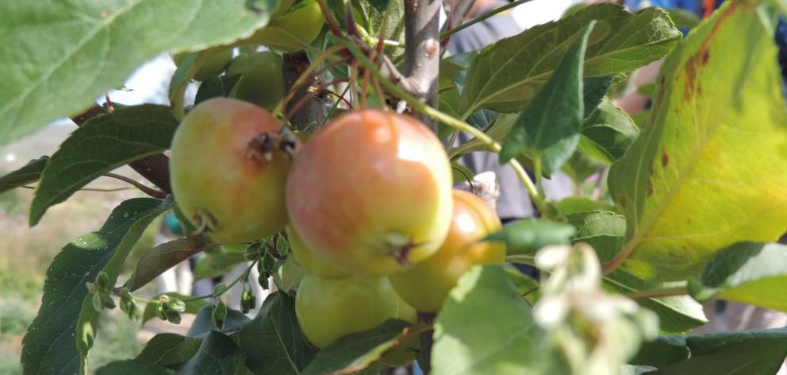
Operator: open gripper how much for the unripe green apple at (371, 192)? Reply in plain English.
Robot: Best guess: 4.7 cm.
Operator: How big is the leaf stem at (446, 120) along its longest side? Reply in plain English.
Robot: Estimated 8.3 cm.
Operator: Roughly how long would you say the apple cluster is? Reply in plain English.
Robot: About 10.1 cm, I think.
Operator: As seen in the photo, which lies farther from the camera: the green leaf at (548, 48) or the unripe green apple at (371, 192)? Reply in plain English.
Robot: the green leaf
Operator: Checking: how far is the apple cluster from my camera right now? Reply in plain English.
Robot: The depth is 31.7 cm.
